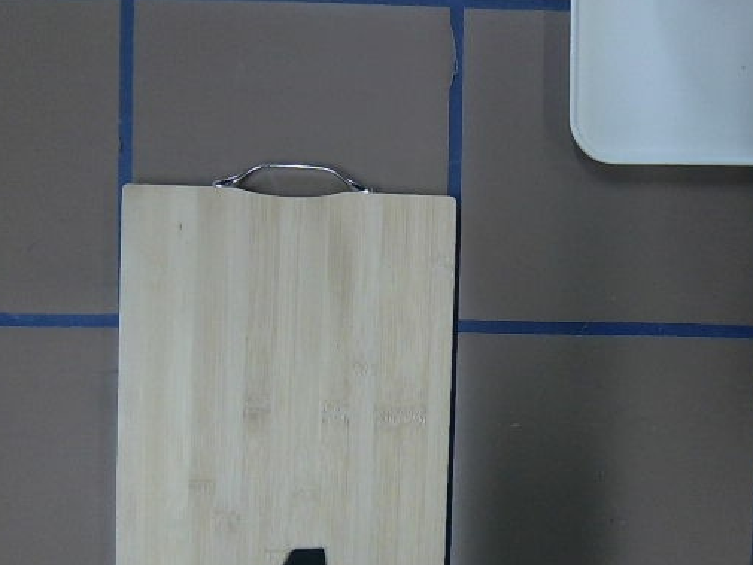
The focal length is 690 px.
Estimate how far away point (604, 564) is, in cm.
52.8
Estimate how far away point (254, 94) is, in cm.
50.8
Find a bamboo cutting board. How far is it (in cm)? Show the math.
Position in the image: (288, 321)
Edges: (119, 410), (448, 420)
Span in pixels = sqrt((448 - 119)^2 + (420 - 410)^2) = 329 px
Real span ≈ 24.1 cm
Depth = focal length * real span / span in pixels = 690 * 24.1 / 329 = 50.5 cm
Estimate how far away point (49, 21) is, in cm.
50.3
